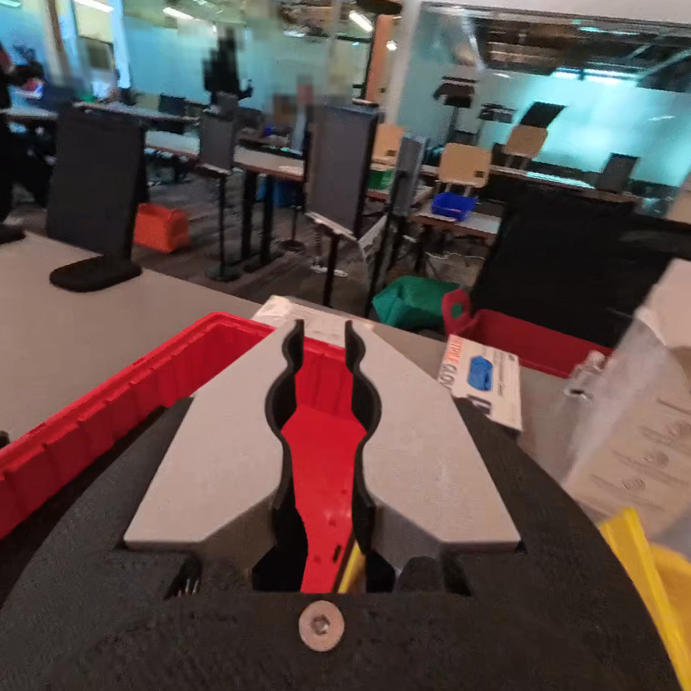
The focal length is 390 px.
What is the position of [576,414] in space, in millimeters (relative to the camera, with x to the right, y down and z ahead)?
(370, 115, 642)

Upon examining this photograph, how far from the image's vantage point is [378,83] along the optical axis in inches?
179.24

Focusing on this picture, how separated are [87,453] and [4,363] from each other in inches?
14.52

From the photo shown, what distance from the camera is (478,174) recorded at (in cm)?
267.5

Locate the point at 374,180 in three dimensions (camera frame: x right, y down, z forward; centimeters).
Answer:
(16.8, -100.0, 242.3)

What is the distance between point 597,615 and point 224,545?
0.06 meters

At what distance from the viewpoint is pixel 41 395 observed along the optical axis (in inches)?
20.69

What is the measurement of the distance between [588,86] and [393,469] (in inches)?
259.95

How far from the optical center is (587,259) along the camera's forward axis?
97.5cm

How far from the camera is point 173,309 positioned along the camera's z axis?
0.80 metres

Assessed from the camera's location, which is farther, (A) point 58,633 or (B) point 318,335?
(B) point 318,335

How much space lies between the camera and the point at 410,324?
245.8 cm

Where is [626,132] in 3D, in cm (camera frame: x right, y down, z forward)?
(347.1, -262.3, 511.4)

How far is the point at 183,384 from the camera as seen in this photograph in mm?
474

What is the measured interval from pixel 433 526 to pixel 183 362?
1.475ft

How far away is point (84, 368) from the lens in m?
0.59

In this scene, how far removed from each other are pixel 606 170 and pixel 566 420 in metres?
4.07

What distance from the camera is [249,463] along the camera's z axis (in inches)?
3.00

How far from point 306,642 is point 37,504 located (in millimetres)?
378
